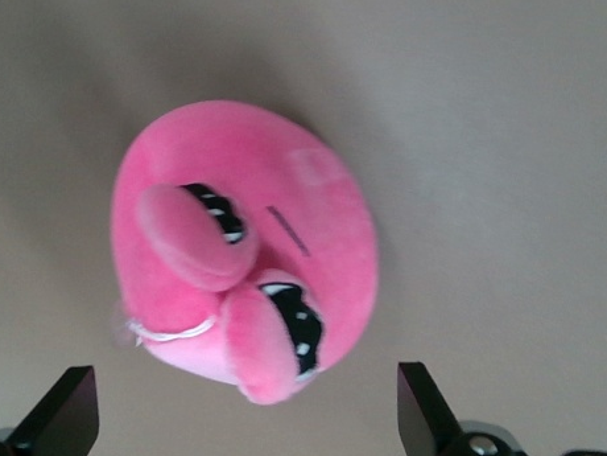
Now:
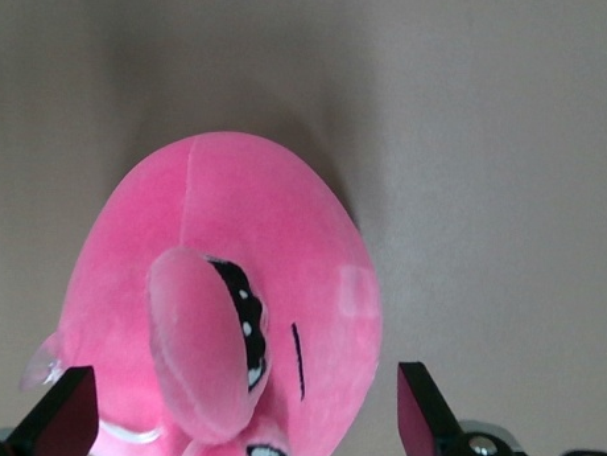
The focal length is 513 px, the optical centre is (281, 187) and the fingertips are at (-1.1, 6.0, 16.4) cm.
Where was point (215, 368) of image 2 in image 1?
[190, 232]
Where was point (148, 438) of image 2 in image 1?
[204, 324]
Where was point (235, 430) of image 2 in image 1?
[232, 270]
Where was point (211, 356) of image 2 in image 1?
[183, 227]
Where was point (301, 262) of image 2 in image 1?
[253, 163]
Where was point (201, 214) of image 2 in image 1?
[167, 168]
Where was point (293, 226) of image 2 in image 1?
[235, 143]
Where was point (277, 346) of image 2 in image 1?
[258, 222]
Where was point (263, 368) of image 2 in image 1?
[243, 233]
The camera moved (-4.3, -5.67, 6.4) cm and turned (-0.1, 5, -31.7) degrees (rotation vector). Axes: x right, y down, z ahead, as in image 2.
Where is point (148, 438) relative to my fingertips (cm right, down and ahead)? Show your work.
Same point in image 1: (204, 324)
Lens distortion: small
Corrected for the turn = (204, 324) rotated by (0.1, -5, 31.7) degrees = (98, 252)
Shift in y = 252 - 438 = -186 px
Pixels from centre = 252 - 187 = 65 px
Depth = (focal length * move down - pixels from centre * move ahead) / shift = (513 * (-5.67) - 65 * 6.4) / (-186) = (-2908.71 - 416) / (-186) = -3324.71 / (-186) = 17.9 cm
Right of the camera = (x - centre x) * depth / focal length = (148 - 281) * 17.9 / 513 = -4.6 cm
Down from the camera = (y - centre y) * depth / focal length = (438 - 187) * 17.9 / 513 = 8.8 cm
Offset = (right, down, depth) - fingertips = (-4.6, 8.8, 17.9) - (-1.1, 6.0, 16.4) = (-3.5, 2.8, 1.5) cm
Between the fingers? no
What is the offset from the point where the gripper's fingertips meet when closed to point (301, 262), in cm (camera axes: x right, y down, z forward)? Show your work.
Same point in image 1: (253, 163)
Lens distortion: small
Corrected for the turn = (253, 163) rotated by (0.1, -5, 31.7) degrees = (227, 139)
Shift in y = 139 - 262 = -123 px
Pixels from centre = 139 - 187 = -48 px
Depth = (focal length * move down - pixels from centre * move ahead) / shift = (513 * (-5.67) - (-48) * 6.4) / (-123) = (-2908.71 - (-307.2)) / (-123) = -2601.51 / (-123) = 21.2 cm
Right of the camera = (x - centre x) * depth / focal length = (301 - 281) * 21.2 / 513 = 0.8 cm
Down from the camera = (y - centre y) * depth / focal length = (262 - 187) * 21.2 / 513 = 3.1 cm
Offset = (right, down, depth) - fingertips = (0.8, 3.1, 21.2) - (-1.1, 6.0, 16.4) = (1.9, -2.9, 4.8) cm
Between the fingers? no
